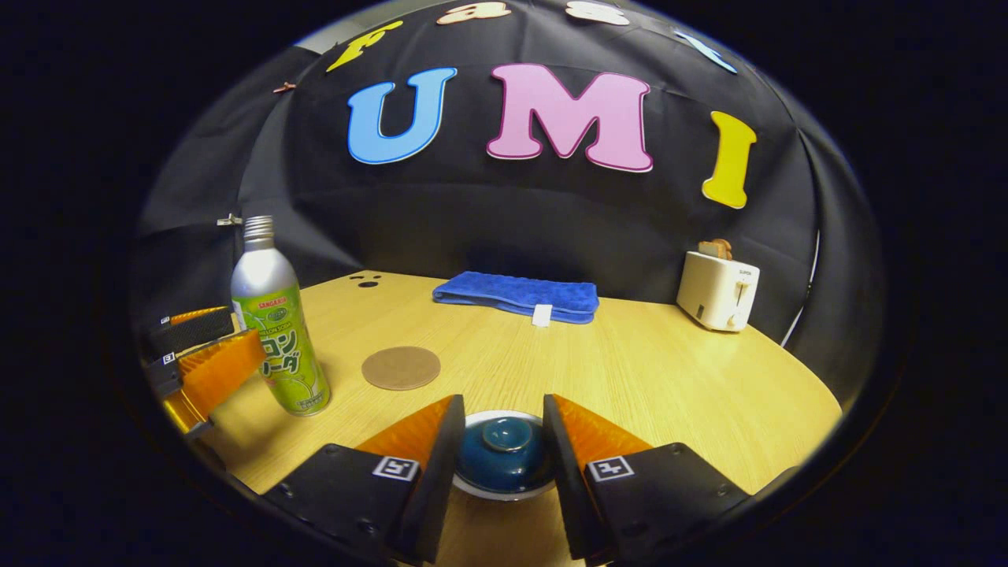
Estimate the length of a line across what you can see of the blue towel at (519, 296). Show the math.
Actual size ≈ 37.2 cm
Opposite edges: (436, 288), (599, 304)
Size in the image = √((599 − 436)² + (304 − 288)²) = 164 px
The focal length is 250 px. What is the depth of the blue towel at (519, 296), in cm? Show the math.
Depth = focal length × actual size ÷ size in the image = 250 × 37.2 ÷ 164 = 56.7 cm
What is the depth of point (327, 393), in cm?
18.0
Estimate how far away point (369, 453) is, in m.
0.064
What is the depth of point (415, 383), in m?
0.252
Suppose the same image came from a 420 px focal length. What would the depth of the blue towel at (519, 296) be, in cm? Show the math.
Depth = focal length × actual size ÷ size in the image = 420 × 37.2 ÷ 164 = 95.3 cm
